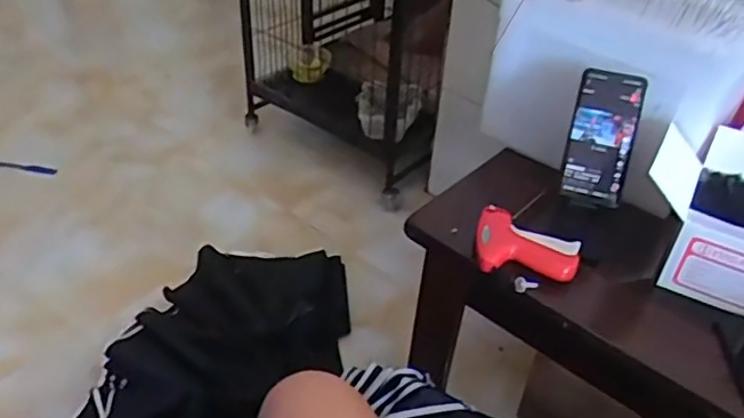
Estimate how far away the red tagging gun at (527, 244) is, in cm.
75.2
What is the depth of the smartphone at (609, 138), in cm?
73.4
